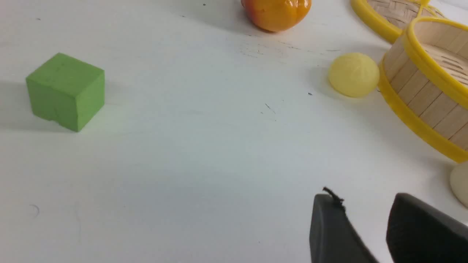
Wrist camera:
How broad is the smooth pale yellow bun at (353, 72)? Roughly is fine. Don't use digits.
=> fifty-three millimetres
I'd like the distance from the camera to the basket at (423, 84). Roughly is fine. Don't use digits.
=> three hundred forty millimetres
